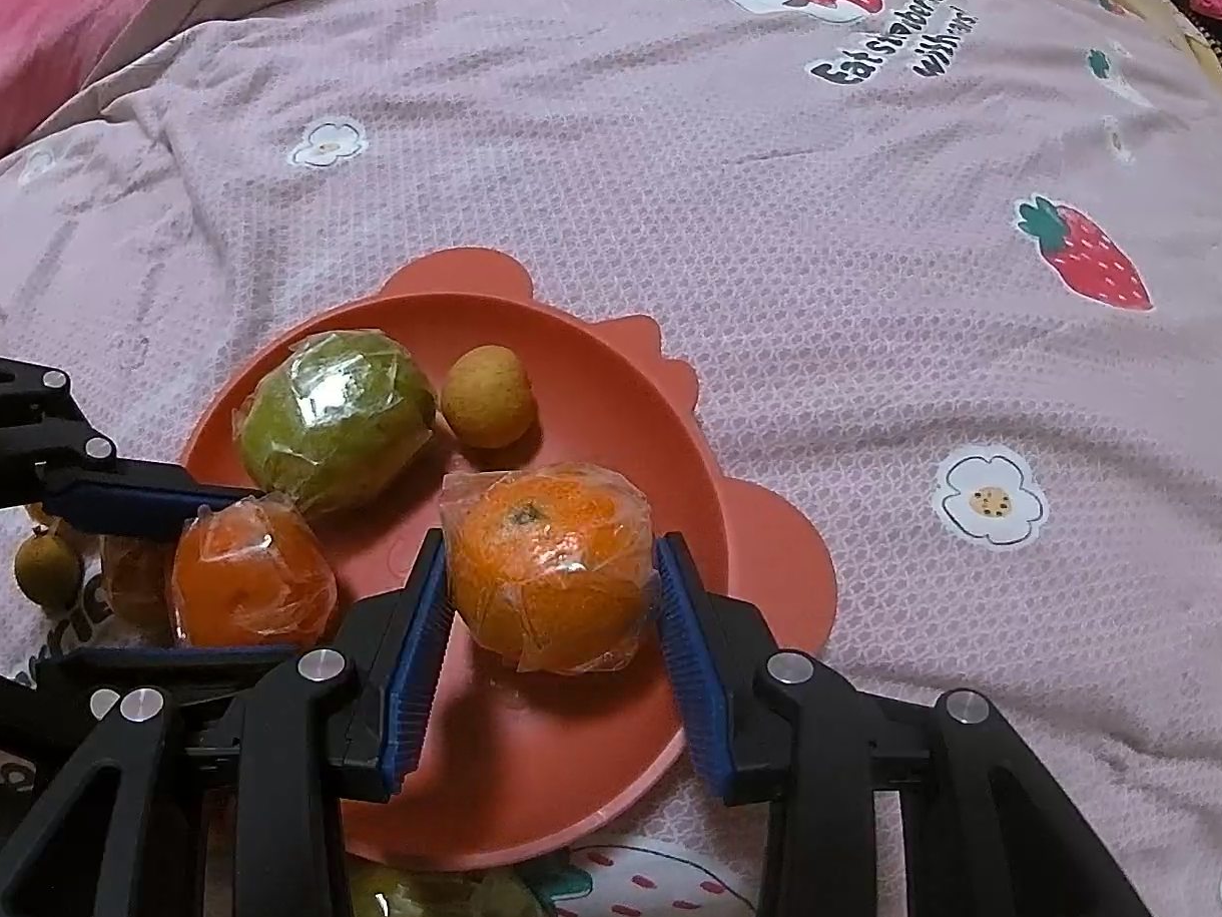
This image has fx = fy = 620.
Grasp planning: width of the small brown fruit at [485, 400], in inches?
Answer:
About 0.9 inches.
depth of the bed cover at [952, 264]
Measure in inches.
Answer:
About 7.0 inches.
Could you estimate how far the small brown fruit at [485, 400] is from the camera, in inches?
Answer:
About 6.2 inches.
